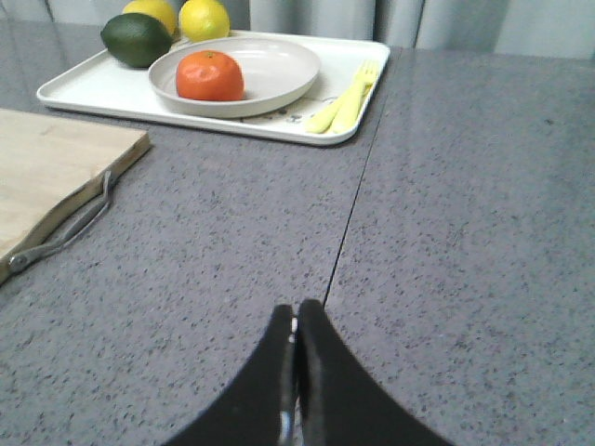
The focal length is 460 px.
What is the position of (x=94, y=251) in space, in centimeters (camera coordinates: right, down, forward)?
(-14.8, 2.9, 34.0)

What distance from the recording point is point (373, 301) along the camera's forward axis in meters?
0.296

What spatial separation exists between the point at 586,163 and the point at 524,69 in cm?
22.3

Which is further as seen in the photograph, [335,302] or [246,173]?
[246,173]

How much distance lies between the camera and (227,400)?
0.239ft

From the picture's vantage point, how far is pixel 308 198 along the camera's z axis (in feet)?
1.265

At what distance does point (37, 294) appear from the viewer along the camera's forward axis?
308mm

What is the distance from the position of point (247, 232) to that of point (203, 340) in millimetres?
100

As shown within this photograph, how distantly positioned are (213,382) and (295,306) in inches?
2.71

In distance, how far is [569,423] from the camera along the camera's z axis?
0.760ft

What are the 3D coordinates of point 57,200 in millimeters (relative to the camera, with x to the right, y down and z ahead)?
(-187, -9, 363)

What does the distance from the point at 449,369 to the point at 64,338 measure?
0.227m

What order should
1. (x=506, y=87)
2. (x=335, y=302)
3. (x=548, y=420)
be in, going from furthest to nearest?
1. (x=506, y=87)
2. (x=335, y=302)
3. (x=548, y=420)

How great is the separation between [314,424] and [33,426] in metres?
0.232

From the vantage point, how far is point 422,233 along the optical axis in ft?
1.136

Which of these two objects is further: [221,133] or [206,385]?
[221,133]

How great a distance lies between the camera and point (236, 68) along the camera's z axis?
0.481 m

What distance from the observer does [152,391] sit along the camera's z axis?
0.251m

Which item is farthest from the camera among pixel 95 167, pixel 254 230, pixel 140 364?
pixel 95 167

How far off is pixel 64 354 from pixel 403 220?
250mm

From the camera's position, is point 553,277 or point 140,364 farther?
point 553,277

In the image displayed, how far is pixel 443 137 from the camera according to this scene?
1.505ft

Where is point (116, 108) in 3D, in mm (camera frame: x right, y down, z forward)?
(-192, -112, 496)
